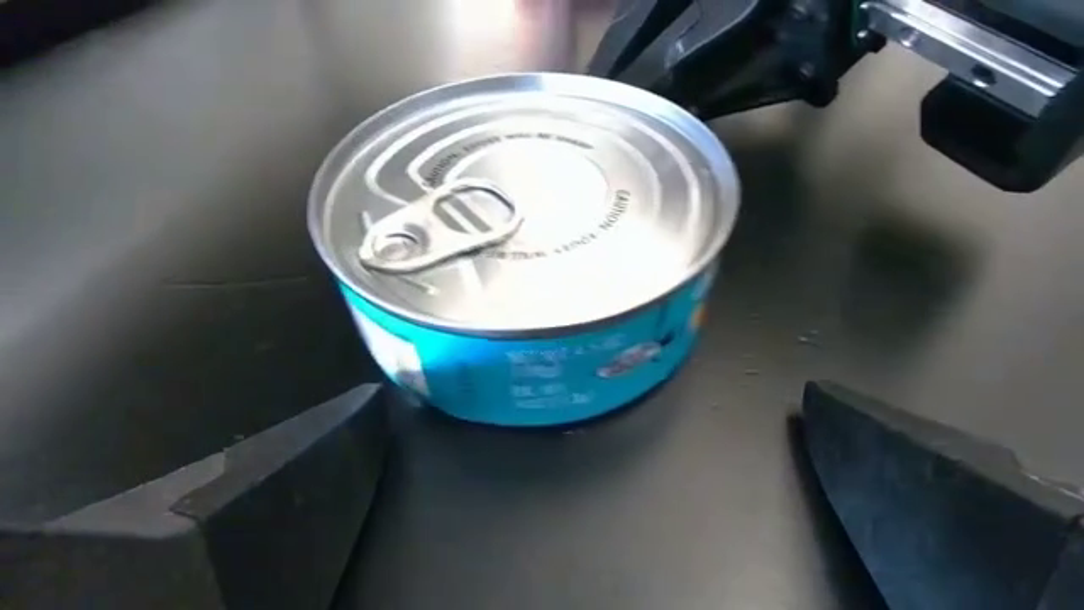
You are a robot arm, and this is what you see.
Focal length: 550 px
Is the breadth of the can smaller than 0.1 m? (Y/N)
Y

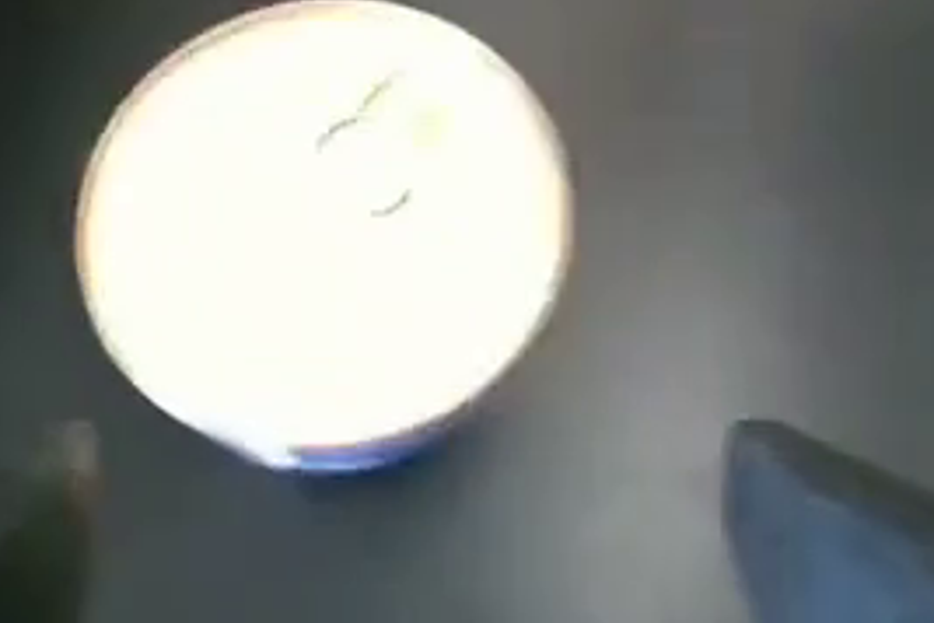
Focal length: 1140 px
Is the breadth of the tin smaller than 0.15 m? (Y/N)
Y

